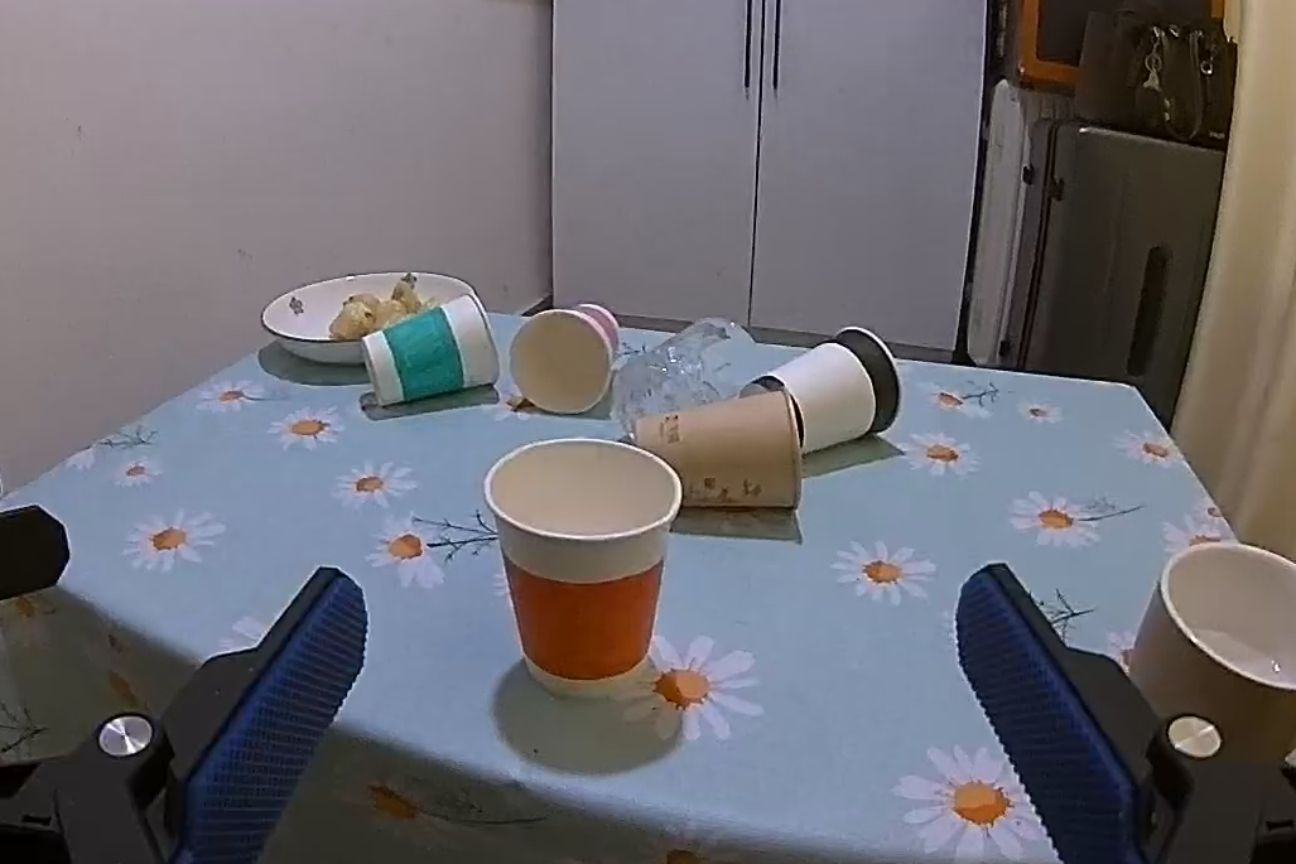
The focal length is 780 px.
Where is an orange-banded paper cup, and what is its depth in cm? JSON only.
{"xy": [584, 512], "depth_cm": 31.3}
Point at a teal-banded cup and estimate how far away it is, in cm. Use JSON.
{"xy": [437, 353], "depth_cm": 55.4}
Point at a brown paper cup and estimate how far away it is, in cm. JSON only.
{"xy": [731, 455], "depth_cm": 41.7}
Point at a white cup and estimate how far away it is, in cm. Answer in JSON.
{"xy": [1243, 637], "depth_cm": 26.4}
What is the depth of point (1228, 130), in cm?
101.2
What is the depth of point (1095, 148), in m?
1.08
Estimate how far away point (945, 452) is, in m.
0.51
